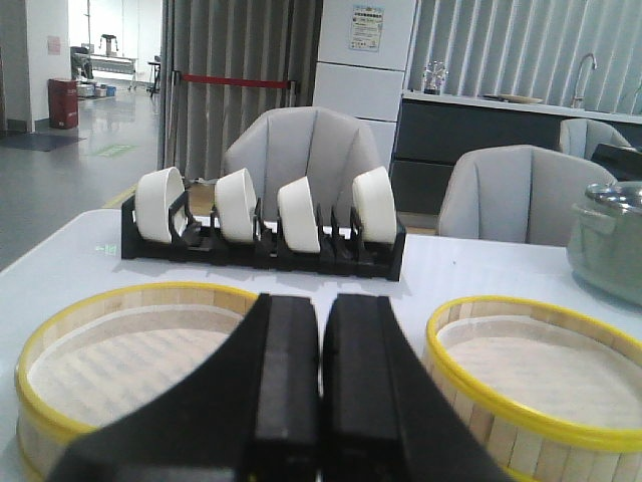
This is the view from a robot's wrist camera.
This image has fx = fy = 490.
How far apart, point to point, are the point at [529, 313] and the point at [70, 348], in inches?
Roughly 18.2 inches in a straight line.
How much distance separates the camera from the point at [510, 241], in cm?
112.0 centimetres from the camera.
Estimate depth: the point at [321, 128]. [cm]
Estimated at 155.9 centimetres.
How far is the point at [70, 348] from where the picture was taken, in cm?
Depth: 42.7 centimetres.
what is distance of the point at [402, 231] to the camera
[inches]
Its depth is about 27.8 inches.
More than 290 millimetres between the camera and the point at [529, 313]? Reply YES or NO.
YES
